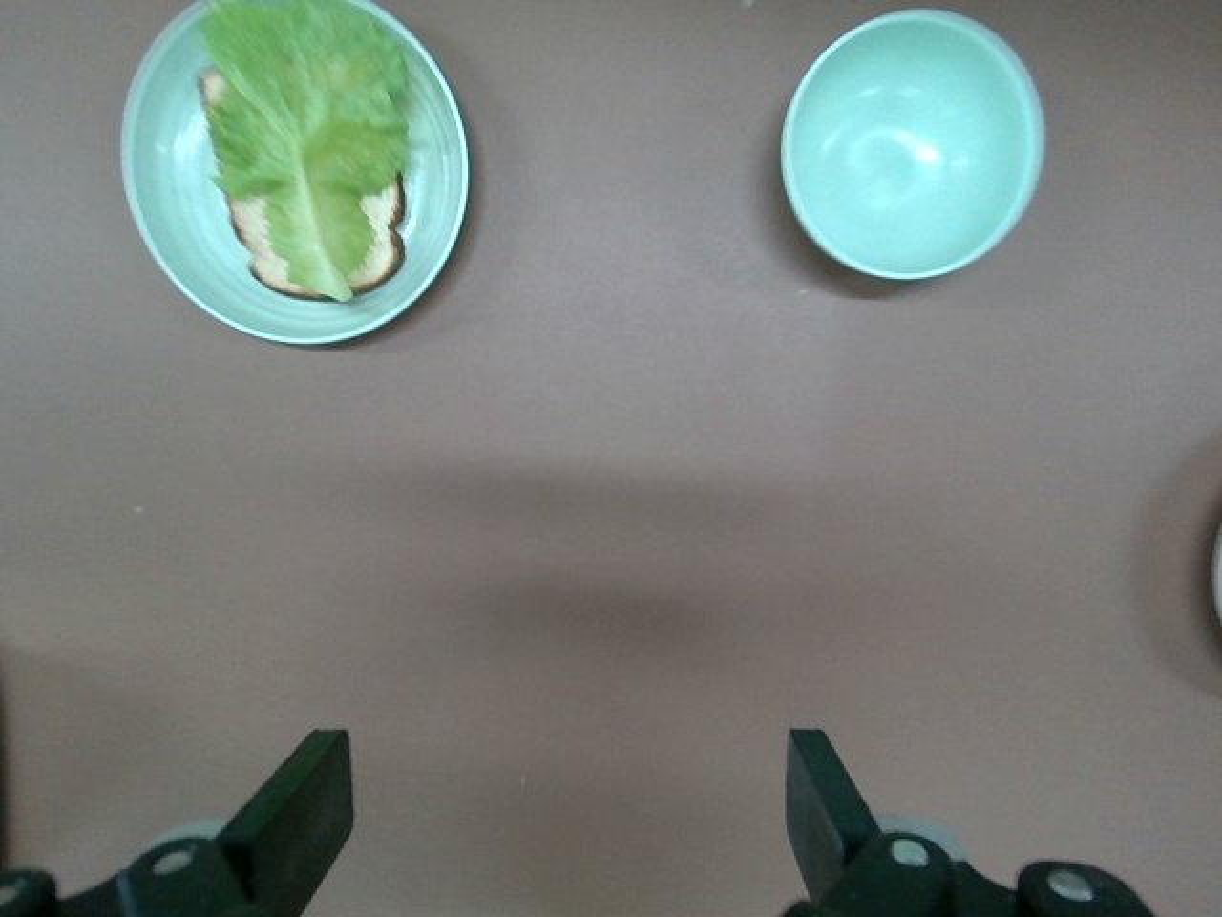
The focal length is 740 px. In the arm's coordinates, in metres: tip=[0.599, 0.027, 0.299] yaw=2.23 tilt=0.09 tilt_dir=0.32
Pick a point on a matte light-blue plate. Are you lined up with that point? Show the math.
Matte light-blue plate: at (180, 211)
Where the gripper would land: (615, 481)
Gap right in the image ≈ -0.257 m
Gap up in the image ≈ 0.170 m
Image right, in the arm's axes = (cos(yaw), sin(yaw)) = (cos(2.23), sin(2.23)) = (-0.612, 0.790)
Image up, in the arm's axes = (-sin(yaw), cos(yaw)) = (-0.790, -0.612)
Move = gap right × image right + gap up × image up = -0.257 × (-0.612, 0.790) + 0.170 × (-0.790, -0.612) = (0.023, -0.307) m
Target = tip + move = (0.599, 0.027) + (0.023, -0.307) = (0.622, -0.280) m
Distance to move = √(0.023² + (-0.307)²) = 0.308 m
Lined up (within 0.02 m)? 0.308 ≥ 0.02, so no
